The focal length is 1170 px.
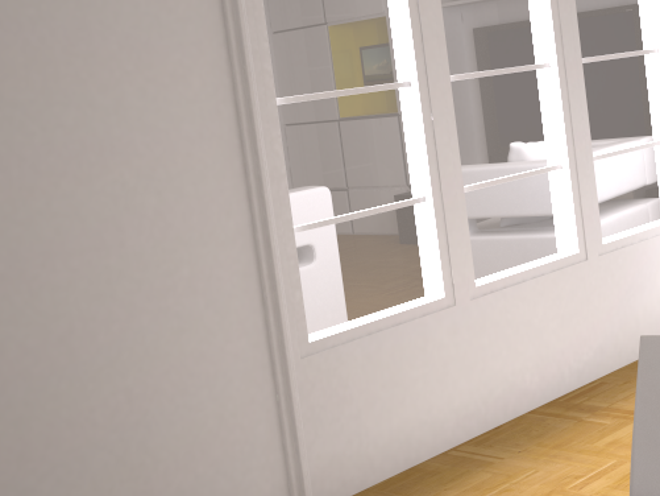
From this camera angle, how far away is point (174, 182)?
11.2 ft

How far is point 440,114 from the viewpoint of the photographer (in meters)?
4.13

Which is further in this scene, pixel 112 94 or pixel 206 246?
pixel 206 246

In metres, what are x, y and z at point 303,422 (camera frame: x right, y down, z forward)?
(-0.08, 0.55, 3.75)

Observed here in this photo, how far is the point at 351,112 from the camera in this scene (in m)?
3.91

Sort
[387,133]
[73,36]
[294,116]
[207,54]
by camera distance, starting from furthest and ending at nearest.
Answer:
[387,133]
[294,116]
[207,54]
[73,36]

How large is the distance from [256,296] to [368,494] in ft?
2.57

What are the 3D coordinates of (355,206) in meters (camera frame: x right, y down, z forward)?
(0.09, -0.14, 3.94)

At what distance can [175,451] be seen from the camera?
11.3ft

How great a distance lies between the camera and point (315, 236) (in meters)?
3.83

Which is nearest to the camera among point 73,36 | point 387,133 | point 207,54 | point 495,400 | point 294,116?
point 73,36

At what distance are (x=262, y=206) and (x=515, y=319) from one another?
4.22ft

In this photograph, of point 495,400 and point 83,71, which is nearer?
point 83,71

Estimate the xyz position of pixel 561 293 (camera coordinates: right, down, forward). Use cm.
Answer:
(92, 18, 460)

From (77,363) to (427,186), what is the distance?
144 centimetres

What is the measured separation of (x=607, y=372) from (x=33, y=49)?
9.04ft

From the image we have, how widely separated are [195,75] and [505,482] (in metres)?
1.61

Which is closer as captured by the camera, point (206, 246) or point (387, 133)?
point (206, 246)

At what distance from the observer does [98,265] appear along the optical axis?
327 cm

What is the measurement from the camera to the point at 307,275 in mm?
3809

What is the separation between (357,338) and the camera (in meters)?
3.90

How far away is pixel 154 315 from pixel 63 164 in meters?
0.50

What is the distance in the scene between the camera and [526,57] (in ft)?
14.8
